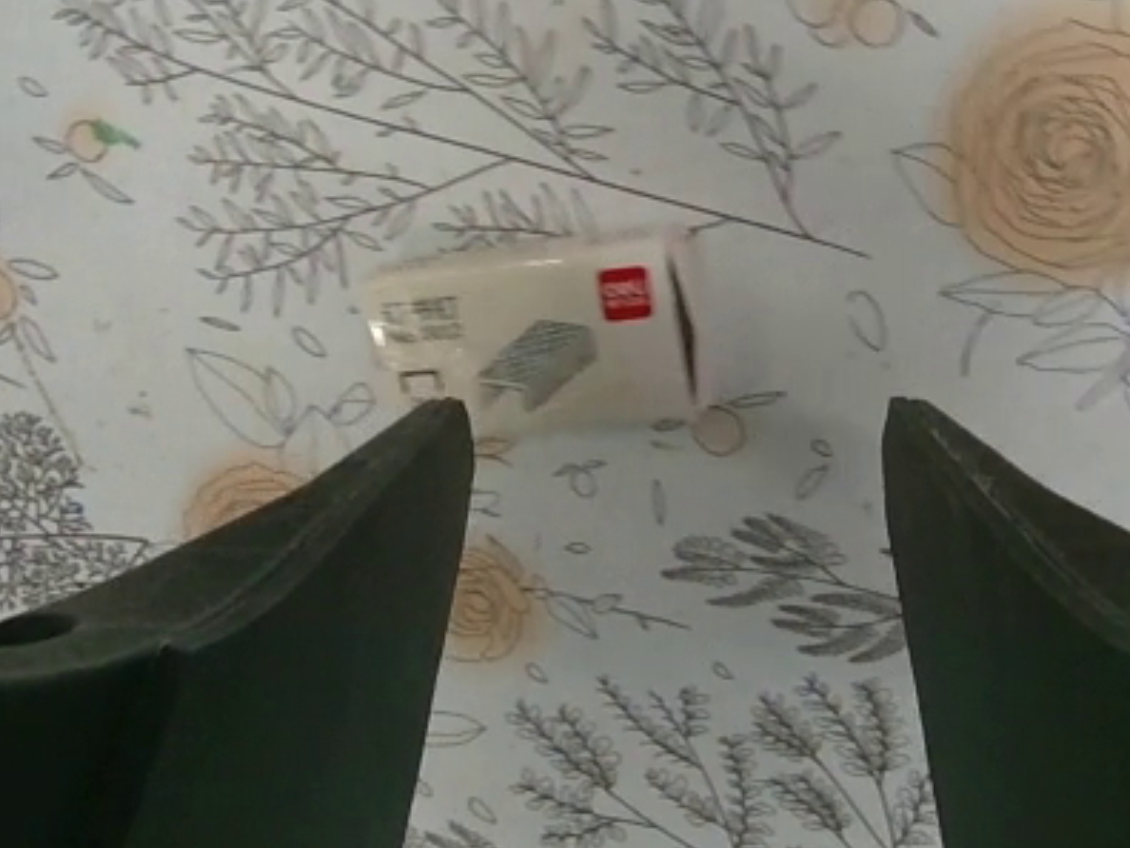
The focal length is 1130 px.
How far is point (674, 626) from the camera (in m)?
0.21
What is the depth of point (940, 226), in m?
0.18
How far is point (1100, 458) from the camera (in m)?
0.19
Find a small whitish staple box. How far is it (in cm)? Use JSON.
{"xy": [549, 332], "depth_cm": 18.4}
